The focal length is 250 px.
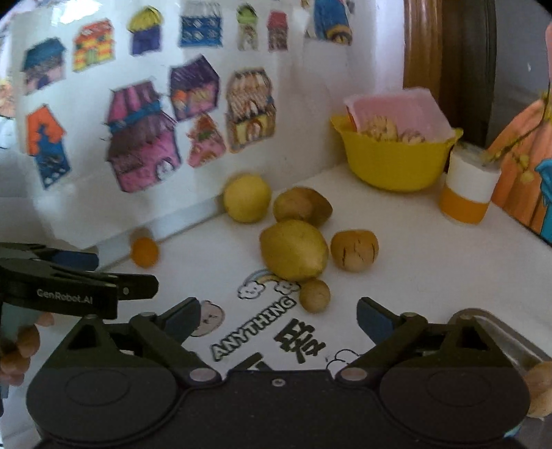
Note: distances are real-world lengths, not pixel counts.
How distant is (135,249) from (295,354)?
0.194m

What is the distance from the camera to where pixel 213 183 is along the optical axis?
0.980 feet

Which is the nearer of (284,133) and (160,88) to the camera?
(160,88)

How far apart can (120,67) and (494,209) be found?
1.870ft

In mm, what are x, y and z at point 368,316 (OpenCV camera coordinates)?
(44, 38, 116)

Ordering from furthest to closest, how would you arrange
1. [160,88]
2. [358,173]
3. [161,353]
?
1. [358,173]
2. [160,88]
3. [161,353]

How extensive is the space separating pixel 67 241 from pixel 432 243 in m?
0.416

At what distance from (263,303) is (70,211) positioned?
21.6 centimetres

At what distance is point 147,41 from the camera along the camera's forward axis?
0.166 meters

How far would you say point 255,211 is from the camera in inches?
12.11

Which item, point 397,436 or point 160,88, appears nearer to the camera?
point 397,436

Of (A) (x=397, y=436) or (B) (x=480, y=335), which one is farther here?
(B) (x=480, y=335)

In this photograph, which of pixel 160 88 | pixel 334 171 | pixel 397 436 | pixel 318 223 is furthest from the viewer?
pixel 334 171

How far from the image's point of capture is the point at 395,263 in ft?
0.846

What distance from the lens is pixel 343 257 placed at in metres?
0.234

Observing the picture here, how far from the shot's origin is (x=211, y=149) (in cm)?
27.3

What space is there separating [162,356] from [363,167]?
1.211ft

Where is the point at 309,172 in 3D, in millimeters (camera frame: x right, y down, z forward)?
(54, -111, 426)

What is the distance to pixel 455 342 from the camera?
0.200ft

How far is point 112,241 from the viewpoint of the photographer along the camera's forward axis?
251mm

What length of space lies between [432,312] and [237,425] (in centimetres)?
22.5

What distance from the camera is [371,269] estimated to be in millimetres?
252

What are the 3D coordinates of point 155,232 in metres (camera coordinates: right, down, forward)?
(-0.147, -0.006, 0.286)
